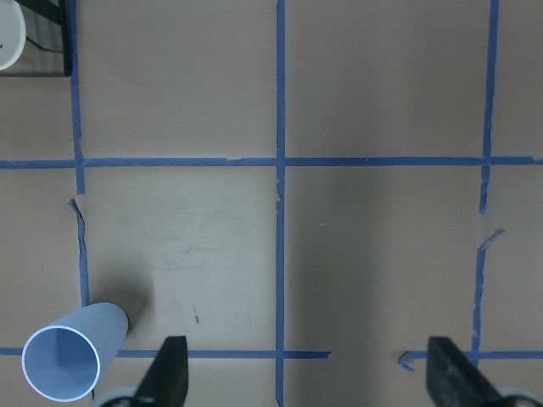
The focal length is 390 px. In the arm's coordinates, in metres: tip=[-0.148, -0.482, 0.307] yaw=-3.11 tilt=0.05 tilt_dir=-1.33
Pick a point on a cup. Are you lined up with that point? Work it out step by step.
Cup: pixel (70, 352)
Where the gripper would land: (289, 235)
Offset right in the image: about -0.252 m
Offset up in the image: about -0.122 m
Image right, in the arm's axes = (cos(yaw), sin(yaw)) = (cos(-3.11), sin(-3.11)) = (-1.000, -0.032)
Image up, in the arm's axes = (-sin(yaw), cos(yaw)) = (0.032, -1.000)
Move = offset right * image right + offset up * image up = -0.252 * (-1.000, -0.032) + (-0.122) * (0.032, -1.000) = (0.248, 0.130) m
Goal = tip + move = (-0.148, -0.482) + (0.248, 0.130) = (0.100, -0.352) m
Distance to move = sqrt(0.248^2 + 0.130^2) = 0.280 m
Lined up (within 0.02 m)? 0.280 >= 0.02, so no
